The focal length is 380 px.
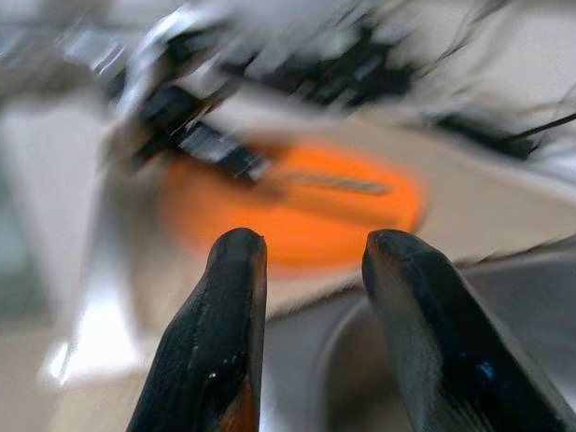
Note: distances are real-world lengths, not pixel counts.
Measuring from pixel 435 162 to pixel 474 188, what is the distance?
6.6cm

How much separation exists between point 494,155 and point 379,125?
0.520ft

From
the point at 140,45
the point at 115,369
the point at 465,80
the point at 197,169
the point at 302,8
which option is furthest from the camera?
the point at 302,8

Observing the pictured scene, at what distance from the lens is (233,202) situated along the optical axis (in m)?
0.300

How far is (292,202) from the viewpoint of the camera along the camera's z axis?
0.307 meters

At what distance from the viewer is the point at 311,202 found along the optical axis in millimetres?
311

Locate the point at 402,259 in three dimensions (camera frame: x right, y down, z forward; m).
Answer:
(0.024, 0.009, 0.079)

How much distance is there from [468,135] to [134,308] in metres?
0.502

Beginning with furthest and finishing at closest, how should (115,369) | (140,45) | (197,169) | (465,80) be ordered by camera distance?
(465,80) → (197,169) → (140,45) → (115,369)

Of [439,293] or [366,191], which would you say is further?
[366,191]

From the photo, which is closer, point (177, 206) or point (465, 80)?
point (177, 206)

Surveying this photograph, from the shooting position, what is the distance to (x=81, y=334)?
194mm

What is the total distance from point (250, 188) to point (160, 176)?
3.19 inches

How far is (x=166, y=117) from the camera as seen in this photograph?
283mm

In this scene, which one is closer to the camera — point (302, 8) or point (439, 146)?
point (439, 146)

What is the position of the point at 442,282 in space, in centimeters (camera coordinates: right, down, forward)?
(2.9, 1.3, 7.1)

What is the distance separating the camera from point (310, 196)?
0.318 meters

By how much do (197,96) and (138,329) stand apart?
175mm

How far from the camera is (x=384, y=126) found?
53.7 centimetres

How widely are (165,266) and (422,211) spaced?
0.216m

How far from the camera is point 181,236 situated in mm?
263

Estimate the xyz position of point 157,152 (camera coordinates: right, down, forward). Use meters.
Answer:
(-0.104, -0.051, 0.298)

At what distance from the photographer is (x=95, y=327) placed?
0.197 m
